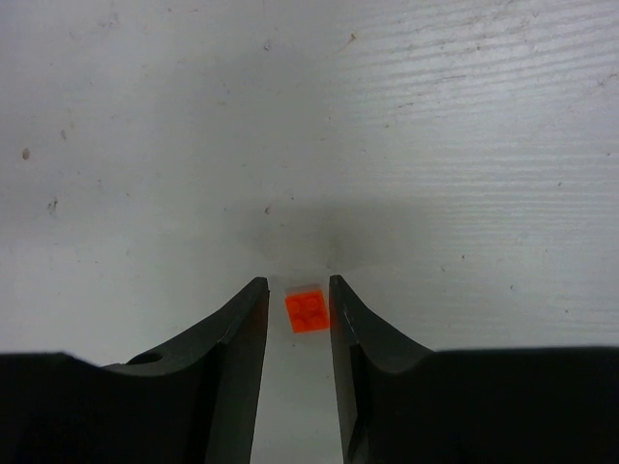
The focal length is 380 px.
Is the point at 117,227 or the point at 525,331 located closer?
the point at 525,331

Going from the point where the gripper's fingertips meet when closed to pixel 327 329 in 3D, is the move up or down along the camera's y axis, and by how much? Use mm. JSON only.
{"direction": "down", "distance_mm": 21}

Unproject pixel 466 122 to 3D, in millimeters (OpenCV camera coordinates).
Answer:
(56, -40, 136)

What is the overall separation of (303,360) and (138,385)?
0.433 feet

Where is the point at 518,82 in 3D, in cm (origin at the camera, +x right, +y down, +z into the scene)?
(7.1, -5.2, 13.0)

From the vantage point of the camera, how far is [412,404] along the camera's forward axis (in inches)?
1.59

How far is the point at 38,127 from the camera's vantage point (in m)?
0.177

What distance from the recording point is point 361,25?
0.138m

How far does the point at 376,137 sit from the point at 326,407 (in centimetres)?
11.9

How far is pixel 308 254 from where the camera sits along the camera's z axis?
15.9 cm

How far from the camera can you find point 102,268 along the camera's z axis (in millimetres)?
184

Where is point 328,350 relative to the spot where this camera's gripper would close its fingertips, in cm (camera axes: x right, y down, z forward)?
(1.3, 3.1, 1.6)

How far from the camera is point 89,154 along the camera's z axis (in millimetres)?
173

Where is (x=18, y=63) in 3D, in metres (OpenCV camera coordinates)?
(-0.133, -0.078, 0.172)

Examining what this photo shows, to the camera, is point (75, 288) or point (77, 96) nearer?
point (77, 96)

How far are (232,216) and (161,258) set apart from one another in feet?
0.138

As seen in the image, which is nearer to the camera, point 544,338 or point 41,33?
point 544,338

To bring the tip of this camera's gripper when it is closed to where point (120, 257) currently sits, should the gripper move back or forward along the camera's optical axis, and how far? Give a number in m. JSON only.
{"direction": "forward", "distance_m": 0.031}

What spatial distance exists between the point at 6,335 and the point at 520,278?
25.7cm

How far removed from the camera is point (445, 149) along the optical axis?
5.50 inches

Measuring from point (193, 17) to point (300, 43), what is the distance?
0.045 m

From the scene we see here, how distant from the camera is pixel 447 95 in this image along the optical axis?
0.446 ft

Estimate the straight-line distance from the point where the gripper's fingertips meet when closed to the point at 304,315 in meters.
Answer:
0.019

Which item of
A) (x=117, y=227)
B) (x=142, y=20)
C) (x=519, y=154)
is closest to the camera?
(x=519, y=154)

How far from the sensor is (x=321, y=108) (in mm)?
147

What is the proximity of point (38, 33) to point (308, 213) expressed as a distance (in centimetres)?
14.4

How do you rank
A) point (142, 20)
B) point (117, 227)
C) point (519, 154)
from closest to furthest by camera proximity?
1. point (519, 154)
2. point (142, 20)
3. point (117, 227)
